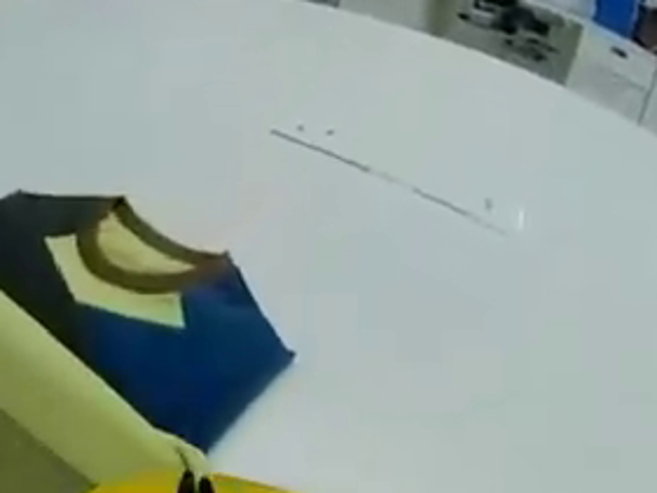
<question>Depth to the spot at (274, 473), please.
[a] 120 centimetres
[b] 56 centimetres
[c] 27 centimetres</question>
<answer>[c] 27 centimetres</answer>
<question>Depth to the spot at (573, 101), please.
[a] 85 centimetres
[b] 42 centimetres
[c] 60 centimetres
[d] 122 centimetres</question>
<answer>[a] 85 centimetres</answer>
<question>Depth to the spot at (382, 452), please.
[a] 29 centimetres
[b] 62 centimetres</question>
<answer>[a] 29 centimetres</answer>
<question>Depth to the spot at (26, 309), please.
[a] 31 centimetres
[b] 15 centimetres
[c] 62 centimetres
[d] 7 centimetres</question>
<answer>[a] 31 centimetres</answer>
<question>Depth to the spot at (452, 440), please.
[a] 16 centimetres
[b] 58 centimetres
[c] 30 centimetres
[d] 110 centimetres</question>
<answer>[c] 30 centimetres</answer>
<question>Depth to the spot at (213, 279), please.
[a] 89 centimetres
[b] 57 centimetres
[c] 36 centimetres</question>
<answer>[c] 36 centimetres</answer>
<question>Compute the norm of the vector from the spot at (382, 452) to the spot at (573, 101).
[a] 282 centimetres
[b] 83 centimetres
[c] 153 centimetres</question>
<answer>[b] 83 centimetres</answer>
